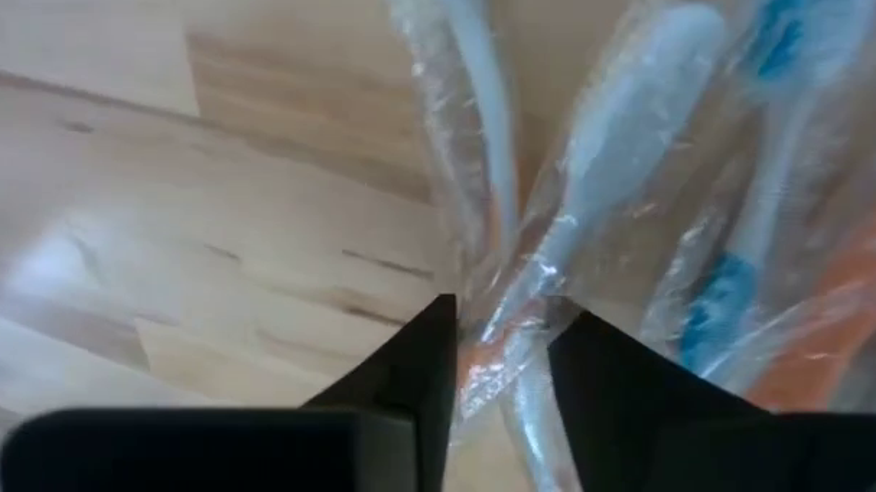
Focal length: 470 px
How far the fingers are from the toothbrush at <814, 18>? 79 mm.
